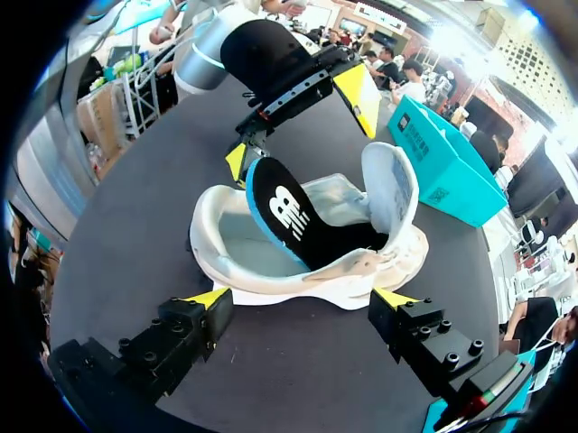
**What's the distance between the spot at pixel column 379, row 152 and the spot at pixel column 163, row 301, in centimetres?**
26.0

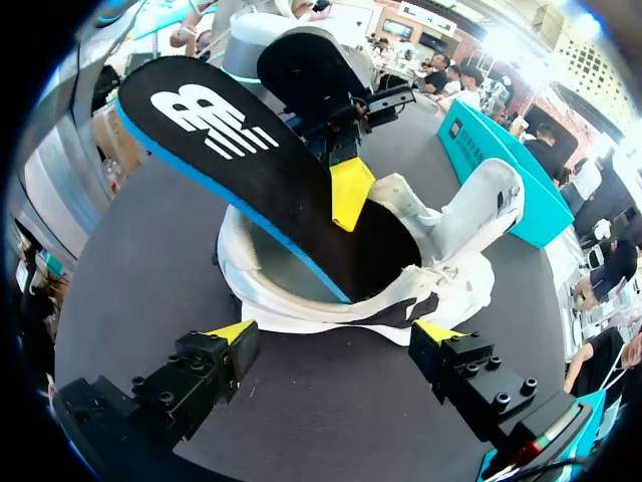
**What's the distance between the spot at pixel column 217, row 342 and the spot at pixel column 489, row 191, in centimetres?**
17.7

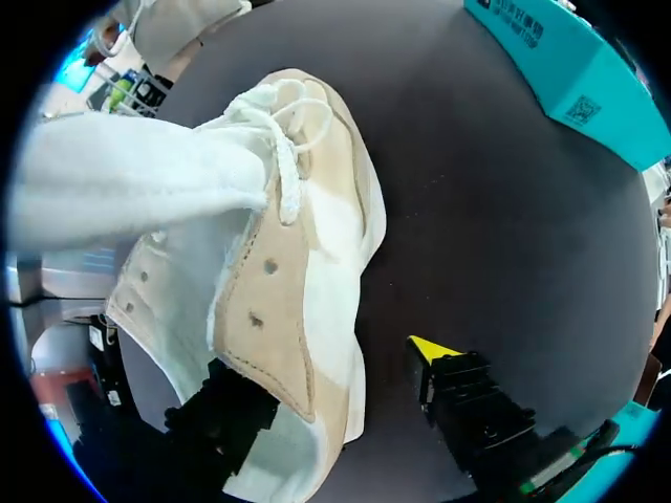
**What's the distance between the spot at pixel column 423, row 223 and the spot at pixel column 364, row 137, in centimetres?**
8.4

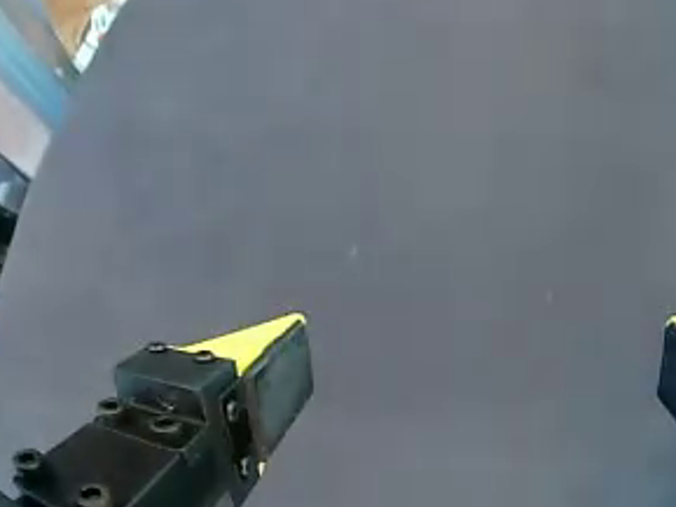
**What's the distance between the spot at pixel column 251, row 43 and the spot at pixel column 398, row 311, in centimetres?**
28.5

